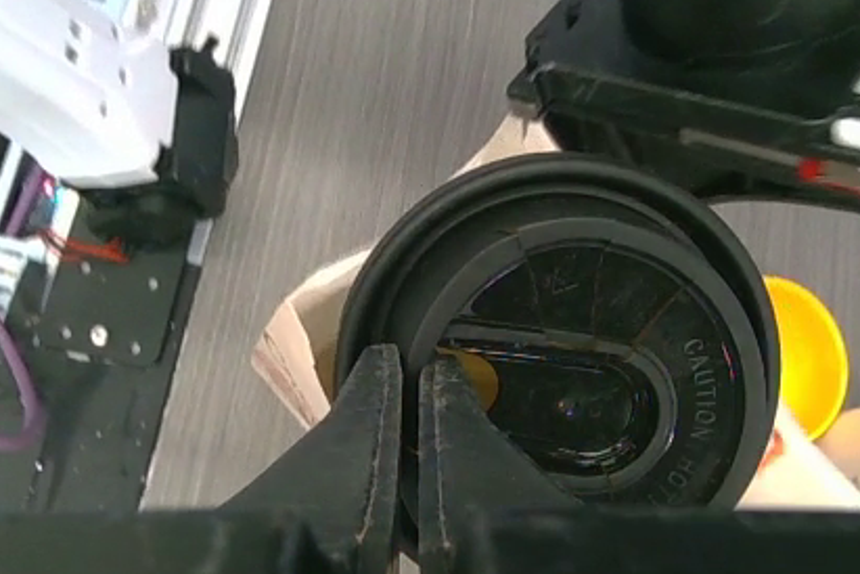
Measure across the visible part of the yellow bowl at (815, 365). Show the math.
Physical size ≈ 9.7 cm
Edges: (801, 285), (822, 432)
Size in the image = √((822 − 801)² + (432 − 285)²) = 148 px
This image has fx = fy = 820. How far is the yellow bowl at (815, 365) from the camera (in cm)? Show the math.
Distance = focal length × physical size ÷ size in the image = 820 × 9.7 ÷ 148 = 53.7 cm
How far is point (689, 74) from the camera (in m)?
0.188
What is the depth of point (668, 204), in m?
0.149
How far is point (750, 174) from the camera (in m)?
0.198
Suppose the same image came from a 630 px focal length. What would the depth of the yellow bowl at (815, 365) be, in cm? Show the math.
Distance = focal length × physical size ÷ size in the image = 630 × 9.7 ÷ 148 = 41.3 cm
